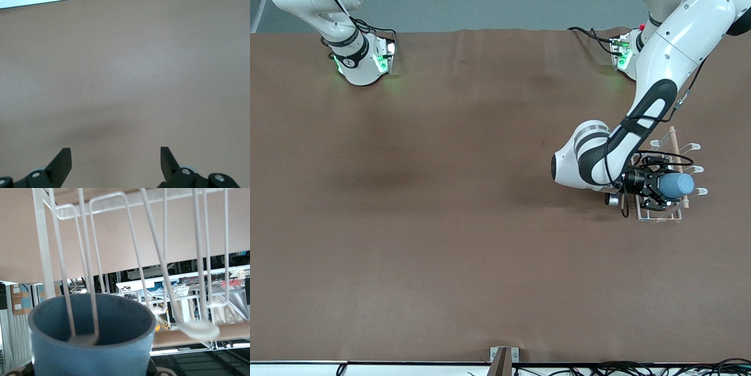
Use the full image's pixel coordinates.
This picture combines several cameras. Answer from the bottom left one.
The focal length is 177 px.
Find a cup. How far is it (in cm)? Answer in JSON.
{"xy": [90, 369], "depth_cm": 7.3}
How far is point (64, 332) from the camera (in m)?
0.13
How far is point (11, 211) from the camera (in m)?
0.22
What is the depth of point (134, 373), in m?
0.08
